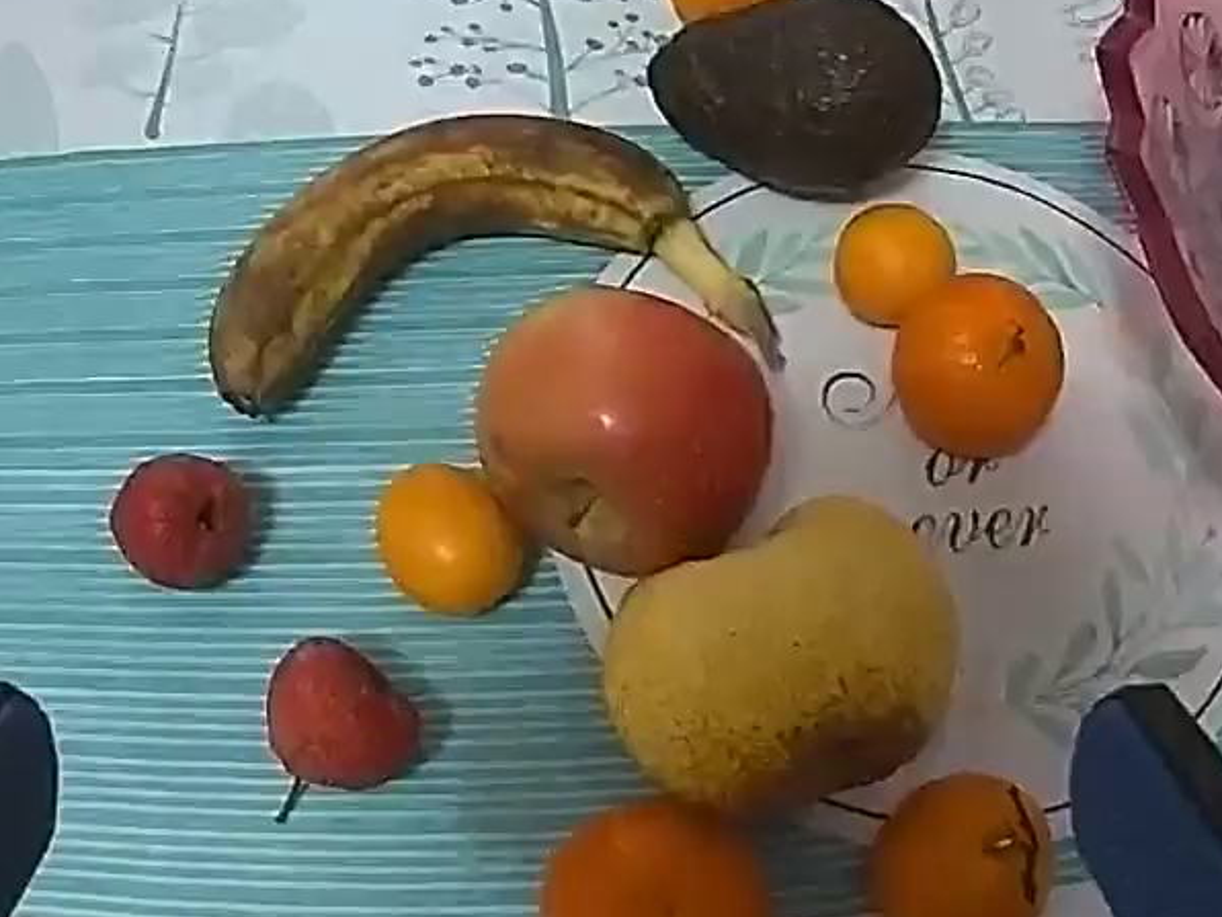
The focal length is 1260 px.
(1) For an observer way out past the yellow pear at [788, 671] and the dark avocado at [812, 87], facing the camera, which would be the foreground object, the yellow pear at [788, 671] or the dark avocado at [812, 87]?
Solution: the dark avocado
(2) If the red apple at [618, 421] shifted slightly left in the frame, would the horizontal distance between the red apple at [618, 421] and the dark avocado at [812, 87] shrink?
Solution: no
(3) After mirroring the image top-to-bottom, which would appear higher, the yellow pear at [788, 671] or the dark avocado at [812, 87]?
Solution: the yellow pear
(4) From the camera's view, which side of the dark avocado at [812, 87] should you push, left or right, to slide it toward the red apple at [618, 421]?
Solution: right
